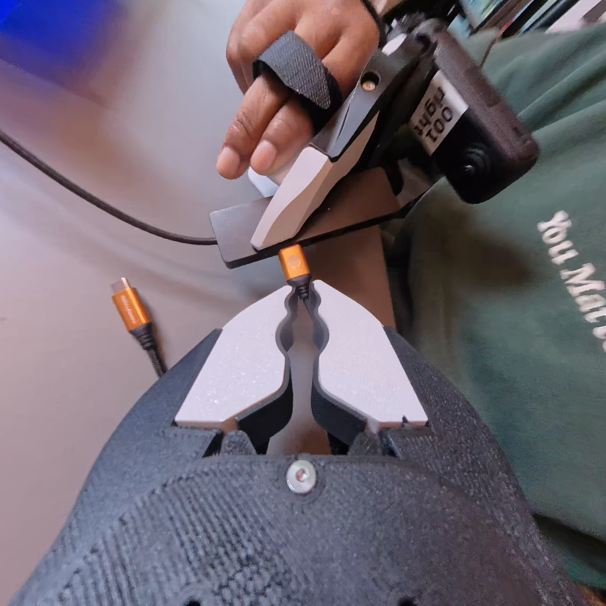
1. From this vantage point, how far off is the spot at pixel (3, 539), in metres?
0.092 metres, roughly.
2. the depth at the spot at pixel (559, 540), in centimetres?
Somewhere near 18.1 centimetres.
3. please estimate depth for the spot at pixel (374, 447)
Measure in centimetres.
Depth: 5.8 centimetres.
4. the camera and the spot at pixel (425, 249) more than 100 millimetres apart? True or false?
true
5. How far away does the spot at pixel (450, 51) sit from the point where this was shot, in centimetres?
Estimated at 15.3 centimetres.
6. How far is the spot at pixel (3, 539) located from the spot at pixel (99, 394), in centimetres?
Looks like 5.3 centimetres.
